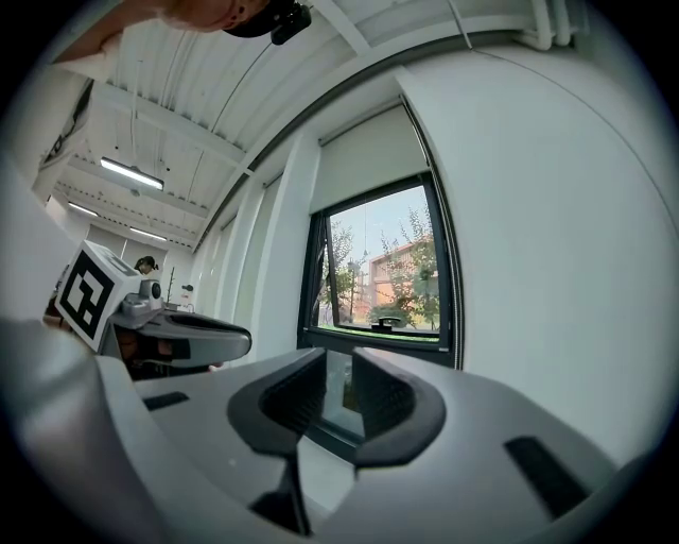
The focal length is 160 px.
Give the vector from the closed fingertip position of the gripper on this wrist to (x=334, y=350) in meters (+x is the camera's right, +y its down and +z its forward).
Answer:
(-0.018, 0.335, 0.613)

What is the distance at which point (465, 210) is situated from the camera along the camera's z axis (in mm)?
289

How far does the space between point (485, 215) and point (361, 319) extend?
0.801 meters

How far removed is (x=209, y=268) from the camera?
247.8 cm

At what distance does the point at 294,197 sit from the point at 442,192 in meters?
0.785

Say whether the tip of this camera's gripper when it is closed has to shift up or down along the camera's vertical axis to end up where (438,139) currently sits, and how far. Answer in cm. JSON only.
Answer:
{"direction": "up", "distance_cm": 44.1}

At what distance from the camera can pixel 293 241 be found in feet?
2.862

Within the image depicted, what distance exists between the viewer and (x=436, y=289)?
2.245 ft

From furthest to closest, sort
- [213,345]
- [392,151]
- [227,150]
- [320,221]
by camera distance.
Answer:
[227,150], [320,221], [392,151], [213,345]

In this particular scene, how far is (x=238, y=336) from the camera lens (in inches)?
5.30

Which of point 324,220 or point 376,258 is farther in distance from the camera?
point 324,220

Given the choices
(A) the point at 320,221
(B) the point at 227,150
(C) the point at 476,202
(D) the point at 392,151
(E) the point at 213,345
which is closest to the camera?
(E) the point at 213,345

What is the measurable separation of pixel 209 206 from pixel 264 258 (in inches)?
119.00

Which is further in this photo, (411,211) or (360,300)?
(360,300)

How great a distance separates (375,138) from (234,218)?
8.063 feet

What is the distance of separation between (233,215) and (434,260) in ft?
9.633

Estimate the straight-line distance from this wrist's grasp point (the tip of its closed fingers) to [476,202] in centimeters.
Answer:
40.5

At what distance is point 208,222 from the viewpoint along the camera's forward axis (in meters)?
2.747

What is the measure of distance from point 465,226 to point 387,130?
2.960 ft

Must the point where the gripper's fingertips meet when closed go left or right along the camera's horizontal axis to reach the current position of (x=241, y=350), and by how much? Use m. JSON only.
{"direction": "left", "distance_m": 0.091}

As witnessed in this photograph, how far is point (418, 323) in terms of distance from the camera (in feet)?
2.388

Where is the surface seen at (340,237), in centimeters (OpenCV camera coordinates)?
(0.1, -20.8, 104.0)

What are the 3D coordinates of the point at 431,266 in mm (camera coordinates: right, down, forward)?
(435, -14, 704)

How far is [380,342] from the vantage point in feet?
1.938

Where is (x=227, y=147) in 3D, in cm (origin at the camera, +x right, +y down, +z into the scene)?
(-128.1, -139.1, 134.2)

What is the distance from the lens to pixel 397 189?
2.533 feet

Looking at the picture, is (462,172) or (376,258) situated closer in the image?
(462,172)
